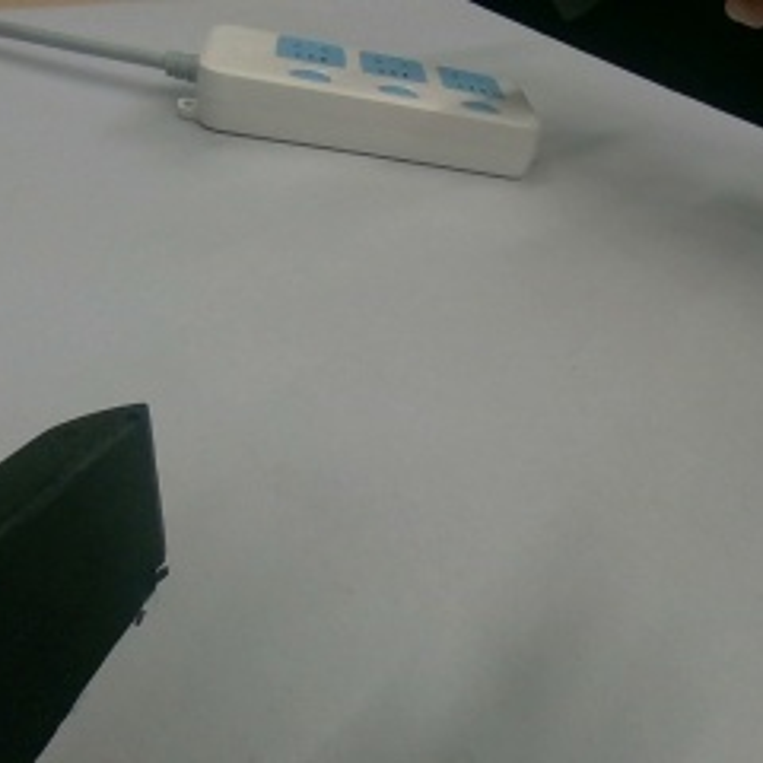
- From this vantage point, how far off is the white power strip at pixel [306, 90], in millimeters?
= 313
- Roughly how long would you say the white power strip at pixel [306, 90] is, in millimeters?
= 162
